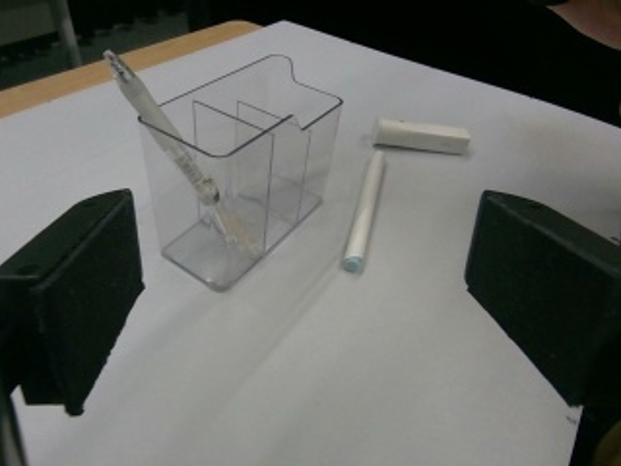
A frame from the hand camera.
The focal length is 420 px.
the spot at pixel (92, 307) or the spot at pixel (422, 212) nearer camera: the spot at pixel (92, 307)
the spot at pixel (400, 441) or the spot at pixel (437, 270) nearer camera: the spot at pixel (400, 441)
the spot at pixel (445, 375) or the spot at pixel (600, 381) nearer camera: the spot at pixel (600, 381)
